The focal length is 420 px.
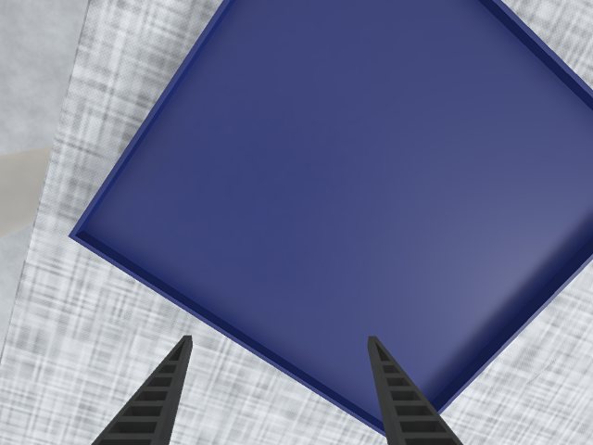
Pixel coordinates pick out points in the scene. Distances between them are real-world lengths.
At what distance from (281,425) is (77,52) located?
0.244 metres

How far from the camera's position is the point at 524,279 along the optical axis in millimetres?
244

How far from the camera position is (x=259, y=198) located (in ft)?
0.736

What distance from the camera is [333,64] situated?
20.7cm

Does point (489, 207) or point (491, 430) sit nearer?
point (489, 207)

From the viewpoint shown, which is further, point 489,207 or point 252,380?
point 252,380

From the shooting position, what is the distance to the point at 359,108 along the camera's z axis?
0.214 metres

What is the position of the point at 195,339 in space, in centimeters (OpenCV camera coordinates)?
(-6.0, 7.0, 24.9)

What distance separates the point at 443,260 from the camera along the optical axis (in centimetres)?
23.9

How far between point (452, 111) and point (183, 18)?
0.143m

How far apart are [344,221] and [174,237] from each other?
94 mm

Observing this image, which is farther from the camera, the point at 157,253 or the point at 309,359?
the point at 309,359

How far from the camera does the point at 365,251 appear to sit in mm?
235

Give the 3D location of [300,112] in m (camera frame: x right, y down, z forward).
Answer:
(0.002, -0.056, 0.213)

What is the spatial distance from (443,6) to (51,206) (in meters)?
0.226

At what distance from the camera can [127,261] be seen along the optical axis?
0.228 metres

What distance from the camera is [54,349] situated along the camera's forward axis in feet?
0.810
